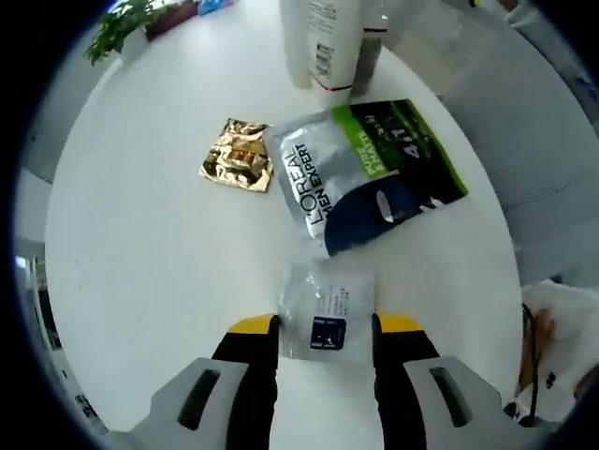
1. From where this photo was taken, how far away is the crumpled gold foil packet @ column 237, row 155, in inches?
around 5.8 in
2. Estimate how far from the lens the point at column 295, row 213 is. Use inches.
around 5.6 in
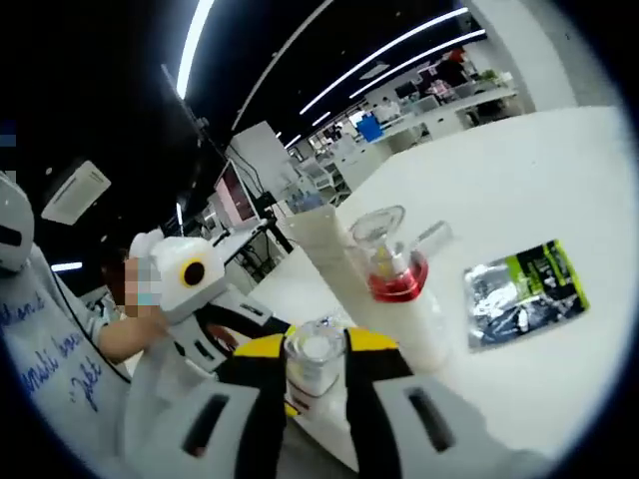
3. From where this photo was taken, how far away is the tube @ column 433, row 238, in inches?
around 11.4 in
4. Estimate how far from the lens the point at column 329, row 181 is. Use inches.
around 133.0 in
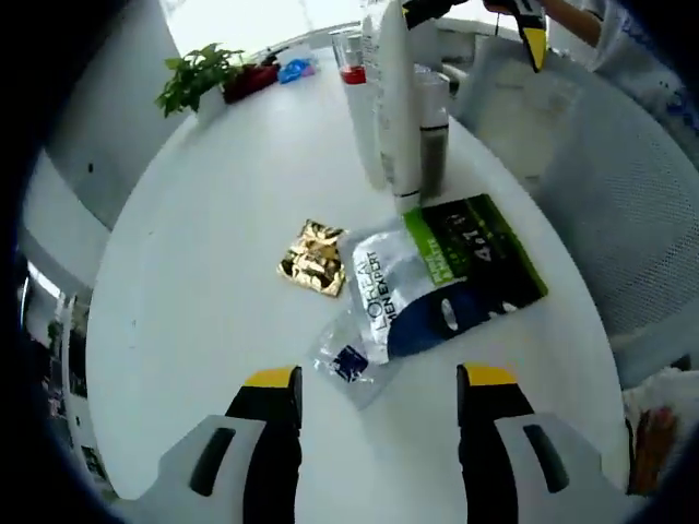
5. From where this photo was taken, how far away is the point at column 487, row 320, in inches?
around 6.1 in
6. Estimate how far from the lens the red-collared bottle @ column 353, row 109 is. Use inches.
around 6.1 in
